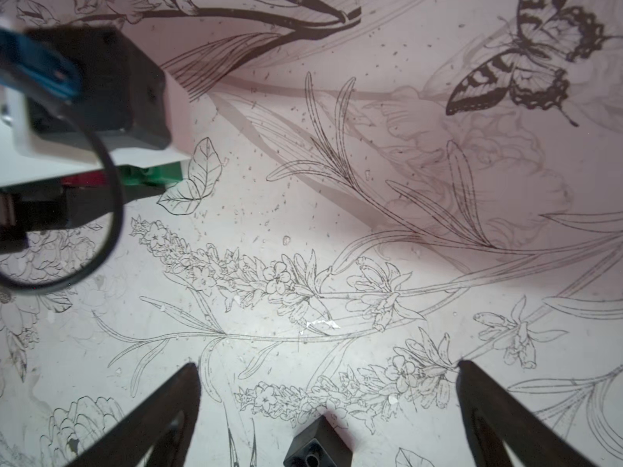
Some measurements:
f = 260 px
30 cm: is the spot at 413,310 farther than that from the camera? True or false?
False
Ranking the spot at 534,68 and the spot at 504,402 by distance from the camera, which comes out farther?
The spot at 534,68
quick q: the spot at 161,172 farther from cam than the spot at 386,232? True or false?
True
Tell me the distance between the camera and the spot at 144,59. In centimetres, please.
9.2 cm
How far away from the viewer does the spot at 147,238 sit? In centimetres, please.
22.3 cm
What distance separates the spot at 386,232 from the spot at 534,68? In centimetres, please.
11.6 cm
